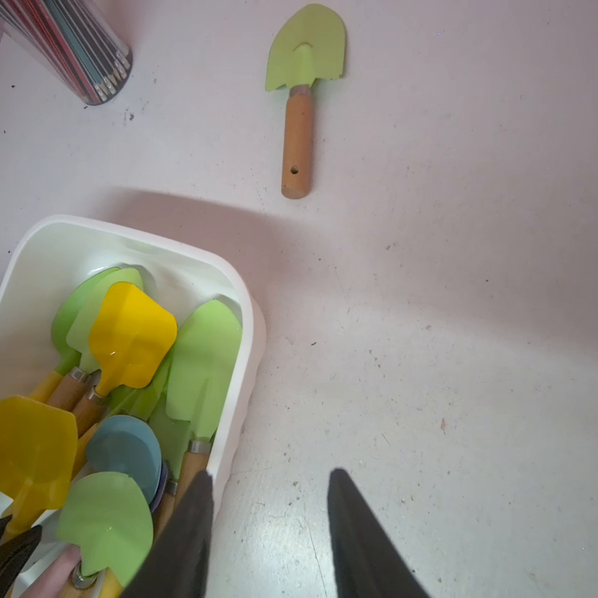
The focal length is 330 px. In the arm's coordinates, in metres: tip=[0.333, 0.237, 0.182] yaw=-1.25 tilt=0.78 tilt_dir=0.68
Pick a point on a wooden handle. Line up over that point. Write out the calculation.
Wooden handle: at (299, 113)
Spot straight below the gripper: (343, 430)
Gap right in the image ≈ -0.020 m
Gap up in the image ≈ 0.237 m
Image right, in the arm's axes = (cos(yaw), sin(yaw)) = (cos(-1.25), sin(-1.25)) = (0.315, -0.949)
Image up, in the arm's axes = (-sin(yaw), cos(yaw)) = (0.949, 0.315)
Move = gap right × image right + gap up × image up = -0.020 × (0.315, -0.949) + 0.237 × (0.949, 0.315) = (0.219, 0.094) m
Target = tip + move = (0.333, 0.237) + (0.219, 0.094) = (0.552, 0.331) m
Distance to move = √(0.219² + 0.094²) = 0.238 m
Lined up before moving (within 0.02 m)? 0.238 ≥ 0.02, so no
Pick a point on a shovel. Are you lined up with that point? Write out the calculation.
Shovel: at (306, 57)
Spot straight below the gripper: (343, 430)
Gap right in the image ≈ -0.014 m
Gap up in the image ≈ 0.294 m
Image right, in the arm's axes = (cos(yaw), sin(yaw)) = (cos(-1.25), sin(-1.25)) = (0.315, -0.949)
Image up, in the arm's axes = (-sin(yaw), cos(yaw)) = (0.949, 0.315)
Move = gap right × image right + gap up × image up = -0.014 × (0.315, -0.949) + 0.294 × (0.949, 0.315) = (0.275, 0.106) m
Target = tip + move = (0.333, 0.237) + (0.275, 0.106) = (0.608, 0.343) m
Distance to move = √(0.275² + 0.106²) = 0.295 m
Lined up (within 0.02 m)? 0.295 ≥ 0.02, so no
